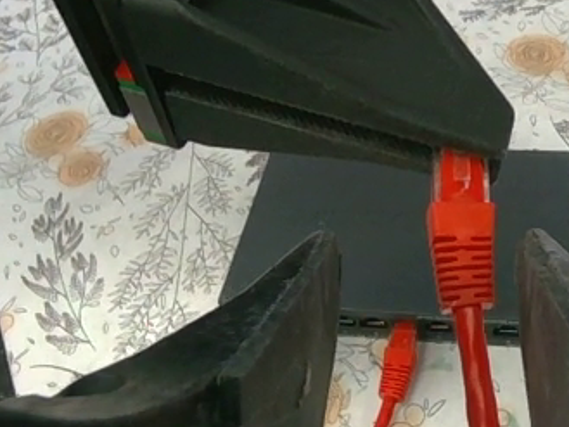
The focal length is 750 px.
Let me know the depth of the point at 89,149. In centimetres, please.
47.8 centimetres.
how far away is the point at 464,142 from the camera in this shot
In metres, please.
0.152 metres.
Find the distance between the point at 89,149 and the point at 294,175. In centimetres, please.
15.0 centimetres.
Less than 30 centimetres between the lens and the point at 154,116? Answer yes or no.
Yes.
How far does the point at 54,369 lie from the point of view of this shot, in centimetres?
38.1 centimetres.
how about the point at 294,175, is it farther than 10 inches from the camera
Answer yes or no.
Yes.
